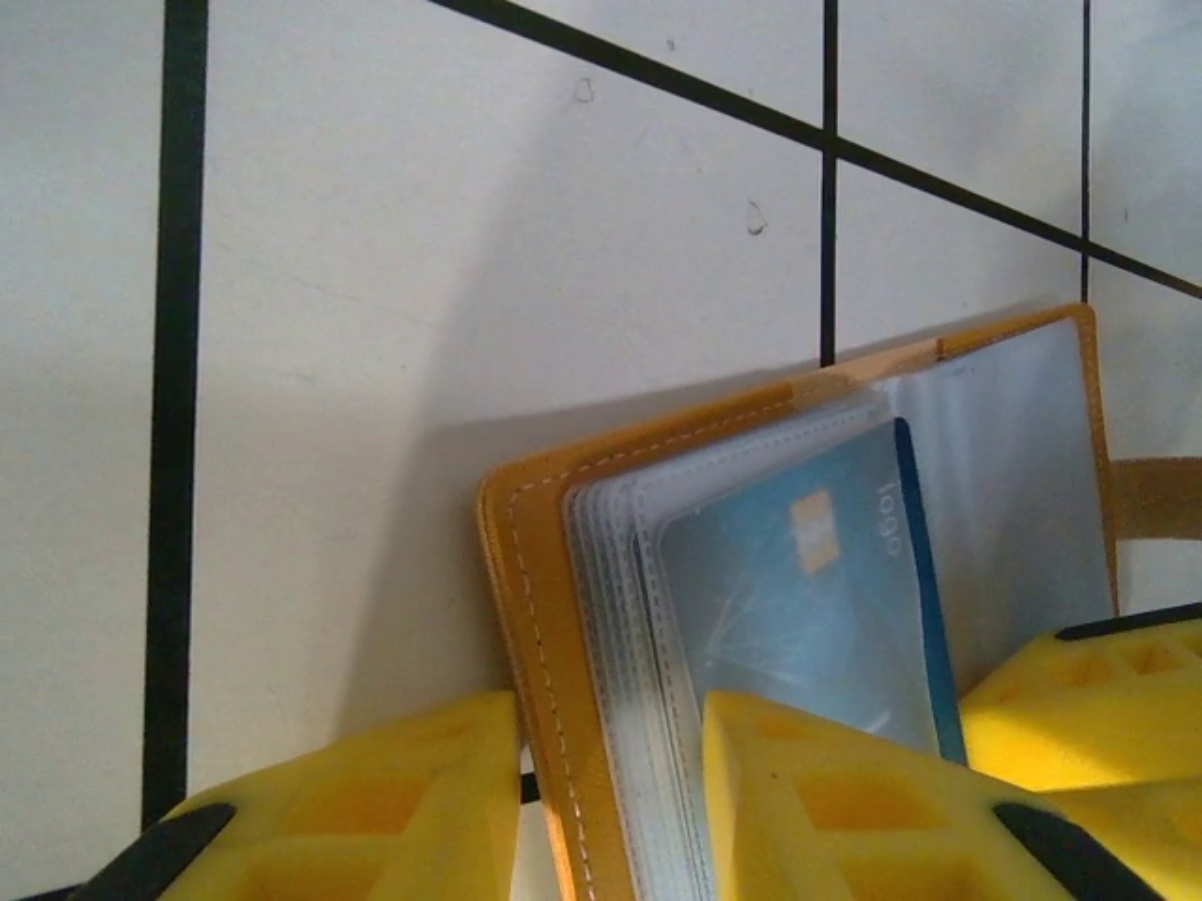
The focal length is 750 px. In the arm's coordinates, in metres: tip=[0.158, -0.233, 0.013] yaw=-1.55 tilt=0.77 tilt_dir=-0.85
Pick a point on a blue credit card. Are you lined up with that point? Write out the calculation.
Blue credit card: at (799, 580)
Where the gripper would land, going straight down: (608, 725)
Gap right in the image ≈ 0.029 m
Gap up in the image ≈ 0.016 m
Image right, in the arm's axes = (cos(yaw), sin(yaw)) = (cos(-1.55), sin(-1.55)) = (0.021, -1.000)
Image up, in the arm's axes = (-sin(yaw), cos(yaw)) = (1.000, 0.021)
Move = gap right * image right + gap up * image up = 0.029 * (0.021, -1.000) + 0.016 * (1.000, 0.021) = (0.017, -0.029) m
Goal = tip + move = (0.158, -0.233) + (0.017, -0.029) = (0.175, -0.262) m
Distance to move = sqrt(0.017^2 + (-0.029)^2) = 0.034 m
Lined up (within 0.02 m)? 0.034 >= 0.02, so no
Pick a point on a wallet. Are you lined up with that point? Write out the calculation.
Wallet: at (1028, 502)
Where the gripper would land, going straight down: (608, 725)
Gap right in the image ≈ 0.111 m
Gap up in the image ≈ 0.024 m
Image right, in the arm's axes = (cos(yaw), sin(yaw)) = (cos(-1.55), sin(-1.55)) = (0.021, -1.000)
Image up, in the arm's axes = (-sin(yaw), cos(yaw)) = (1.000, 0.021)
Move = gap right * image right + gap up * image up = 0.111 * (0.021, -1.000) + 0.024 * (1.000, 0.021) = (0.026, -0.110) m
Goal = tip + move = (0.158, -0.233) + (0.026, -0.110) = (0.184, -0.343) m
Distance to move = sqrt(0.026^2 + (-0.110)^2) = 0.113 m
Lined up (within 0.02 m)? 0.113 >= 0.02, so no
